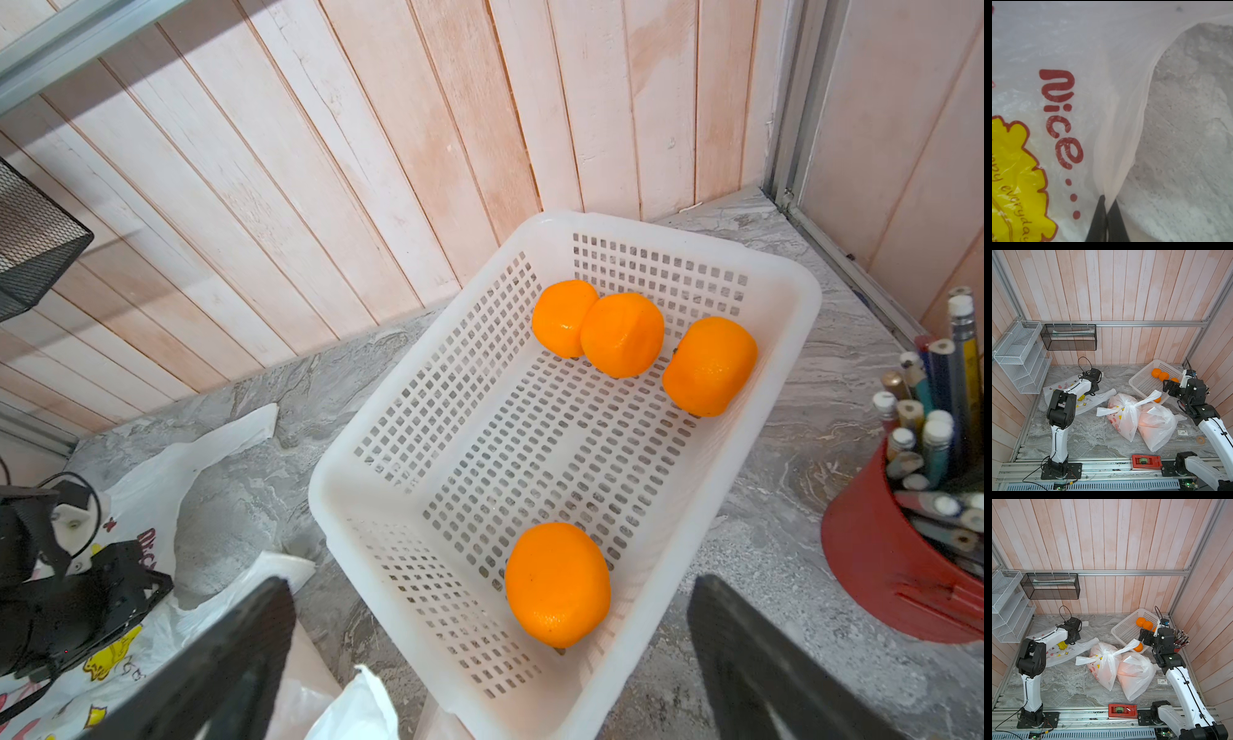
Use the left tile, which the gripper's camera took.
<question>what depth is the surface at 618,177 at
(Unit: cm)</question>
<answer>48.8 cm</answer>
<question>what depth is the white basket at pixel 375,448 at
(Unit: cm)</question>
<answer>36.7 cm</answer>
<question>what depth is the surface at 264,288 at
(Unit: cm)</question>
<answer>57.7 cm</answer>
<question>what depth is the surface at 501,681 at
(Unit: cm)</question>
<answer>25.2 cm</answer>
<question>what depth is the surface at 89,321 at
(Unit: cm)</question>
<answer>59.5 cm</answer>
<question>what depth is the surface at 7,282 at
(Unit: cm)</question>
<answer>38.1 cm</answer>
